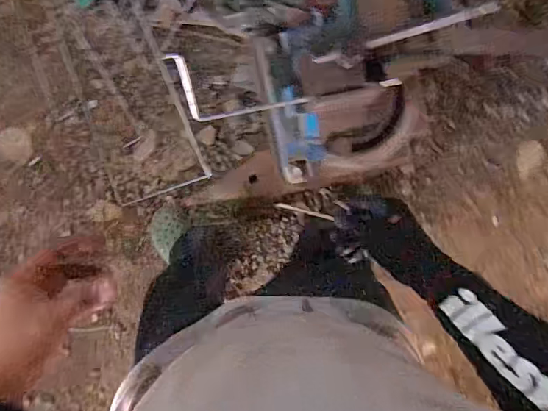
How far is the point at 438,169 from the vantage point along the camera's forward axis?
4.827 ft

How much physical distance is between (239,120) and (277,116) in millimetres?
552

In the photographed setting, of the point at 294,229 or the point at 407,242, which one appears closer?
the point at 407,242

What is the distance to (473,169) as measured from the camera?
1456 mm

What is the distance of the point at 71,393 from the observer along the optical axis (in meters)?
1.350

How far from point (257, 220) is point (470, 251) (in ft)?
2.322

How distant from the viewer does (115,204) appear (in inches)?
51.82

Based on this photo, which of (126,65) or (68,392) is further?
(68,392)

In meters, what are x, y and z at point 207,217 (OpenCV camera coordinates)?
(-0.201, 0.032, 1.345)

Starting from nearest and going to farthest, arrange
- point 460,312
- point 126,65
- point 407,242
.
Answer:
point 460,312
point 407,242
point 126,65

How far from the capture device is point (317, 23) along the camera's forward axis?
0.735 meters

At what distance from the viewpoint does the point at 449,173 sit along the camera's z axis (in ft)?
4.876

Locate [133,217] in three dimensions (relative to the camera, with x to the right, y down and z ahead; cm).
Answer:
(-41.6, 3.3, 132.4)

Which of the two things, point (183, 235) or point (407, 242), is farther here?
point (183, 235)

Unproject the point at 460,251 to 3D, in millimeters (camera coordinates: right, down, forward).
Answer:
(604, 140, 1522)

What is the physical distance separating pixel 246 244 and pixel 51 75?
30.66 inches

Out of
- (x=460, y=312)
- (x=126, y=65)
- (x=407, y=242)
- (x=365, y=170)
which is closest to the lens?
(x=460, y=312)

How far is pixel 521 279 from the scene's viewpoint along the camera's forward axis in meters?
1.480

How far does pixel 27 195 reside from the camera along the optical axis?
1278 mm

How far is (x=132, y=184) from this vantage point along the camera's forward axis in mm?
1313

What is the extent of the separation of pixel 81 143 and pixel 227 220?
1.596ft

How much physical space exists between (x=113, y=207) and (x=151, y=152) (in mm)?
197

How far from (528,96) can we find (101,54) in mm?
1248
